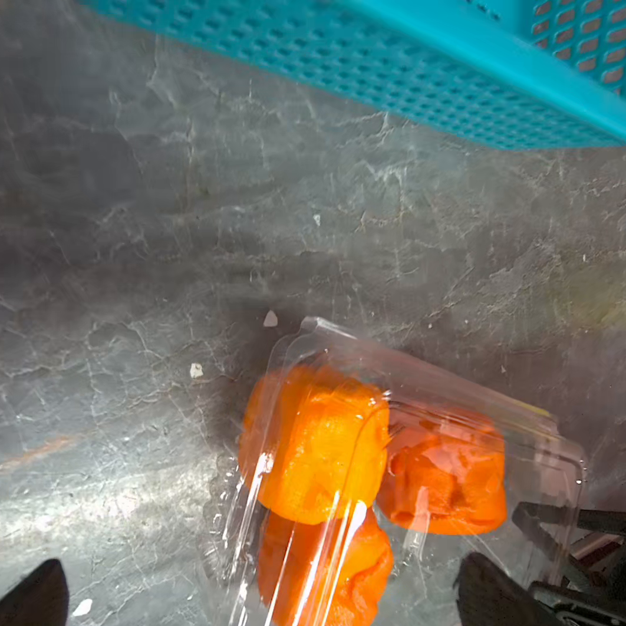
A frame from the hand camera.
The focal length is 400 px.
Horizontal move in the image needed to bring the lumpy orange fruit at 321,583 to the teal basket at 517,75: right.
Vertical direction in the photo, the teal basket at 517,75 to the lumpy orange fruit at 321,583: down.
